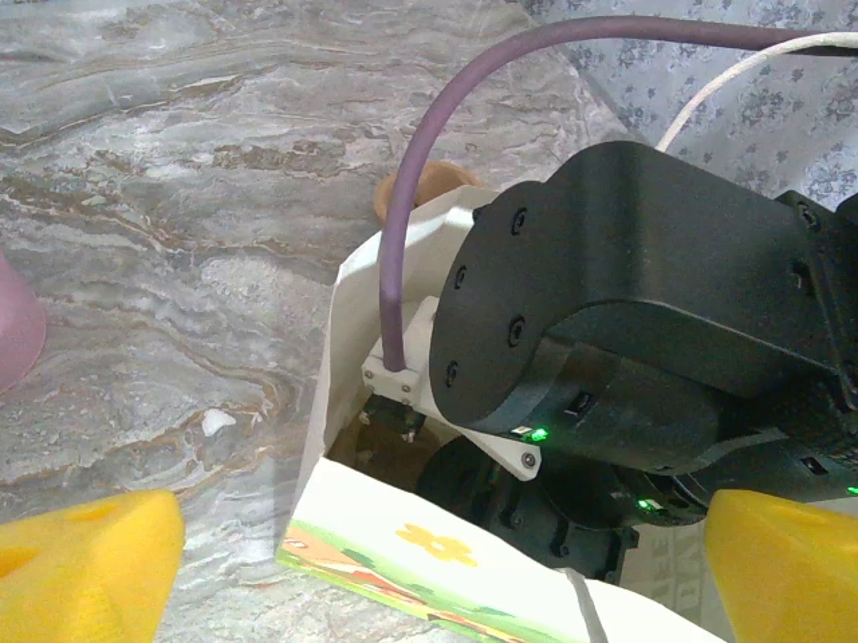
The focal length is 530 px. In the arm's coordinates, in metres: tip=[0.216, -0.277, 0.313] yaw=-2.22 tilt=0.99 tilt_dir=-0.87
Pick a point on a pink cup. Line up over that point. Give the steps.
Pink cup: at (22, 314)
Spot straight below the gripper: (299, 584)
Offset right in the picture: about -0.191 m
Offset up in the picture: about 0.144 m
Picture right, in the arm's axes = (cos(yaw), sin(yaw)) = (cos(-2.22), sin(-2.22)) = (-0.605, -0.797)
Picture up, in the arm's axes = (-sin(yaw), cos(yaw)) = (0.797, -0.605)
Move = offset right * picture right + offset up * picture up = -0.191 * (-0.605, -0.797) + 0.144 * (0.797, -0.605) = (0.230, 0.065) m
Target = tip + move = (0.216, -0.277) + (0.230, 0.065) = (0.446, -0.212) m
Distance to move = sqrt(0.230^2 + 0.065^2) = 0.239 m
Already lined up (within 0.02 m)? 0.239 >= 0.02, so no
